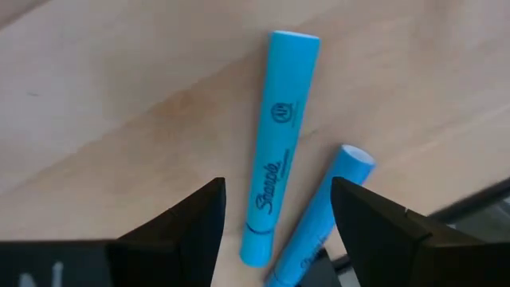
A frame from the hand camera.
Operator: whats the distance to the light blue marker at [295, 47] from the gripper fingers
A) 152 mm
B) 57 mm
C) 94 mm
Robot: B) 57 mm
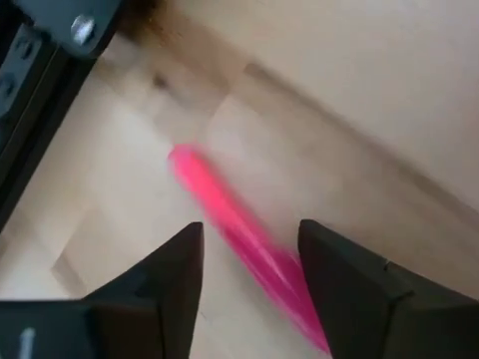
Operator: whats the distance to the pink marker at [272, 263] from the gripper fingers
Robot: 10 mm
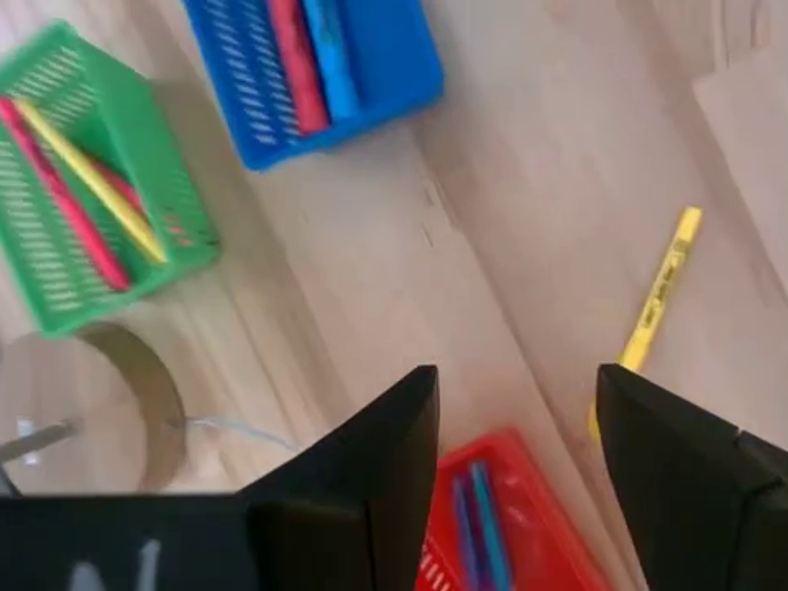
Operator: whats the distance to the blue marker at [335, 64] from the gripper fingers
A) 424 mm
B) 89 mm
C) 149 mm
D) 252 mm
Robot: D) 252 mm
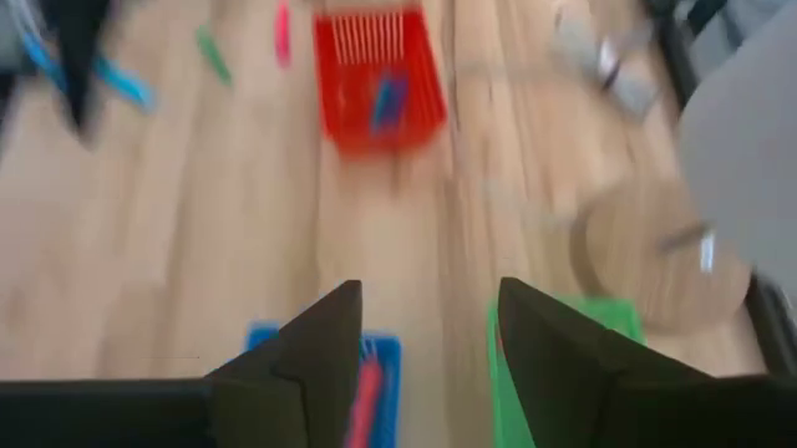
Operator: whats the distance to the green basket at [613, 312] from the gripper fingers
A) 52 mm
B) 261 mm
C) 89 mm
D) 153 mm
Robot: B) 261 mm
